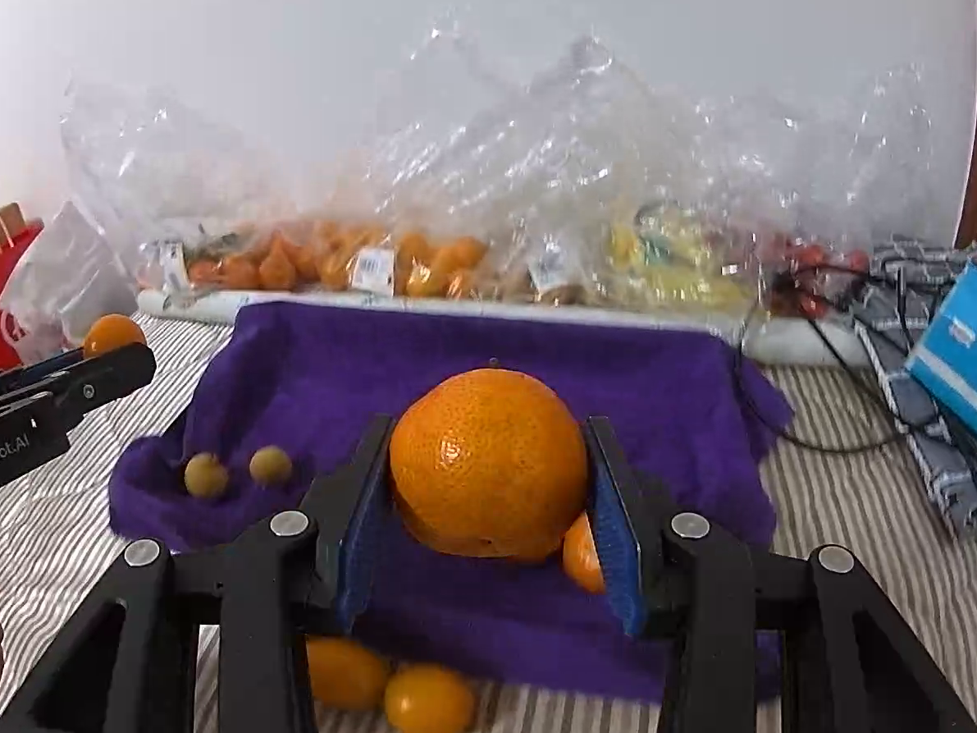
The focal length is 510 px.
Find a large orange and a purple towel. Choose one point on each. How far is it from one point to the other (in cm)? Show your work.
Large orange: at (486, 458), depth ~ 9.4 cm
Purple towel: at (299, 377), depth ~ 35.4 cm
Gap in the image plane ~ 14.3 cm
Depth gap = 35.4 - 9.4 = 26.0 cm
Total distance = sqrt(gap in the image plane**2 + depth gap**2) = sqrt(14.3**2 + 26.0**2) = 29.7 cm
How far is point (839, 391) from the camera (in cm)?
28.3
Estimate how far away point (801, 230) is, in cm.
33.1
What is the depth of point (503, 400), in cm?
10.3
